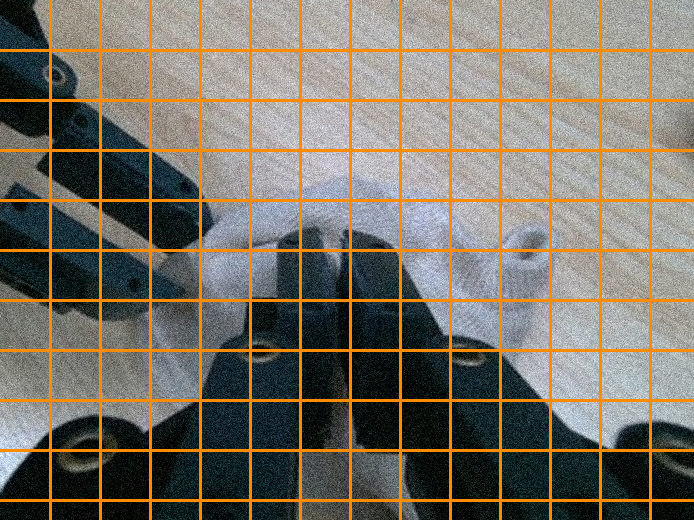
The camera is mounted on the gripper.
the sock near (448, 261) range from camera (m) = 0.109
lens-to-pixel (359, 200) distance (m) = 0.107
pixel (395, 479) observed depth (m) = 0.088
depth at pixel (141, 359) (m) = 0.128
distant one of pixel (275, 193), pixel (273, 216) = pixel (275, 193)
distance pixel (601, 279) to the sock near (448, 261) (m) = 0.068
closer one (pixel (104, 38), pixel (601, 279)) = pixel (601, 279)
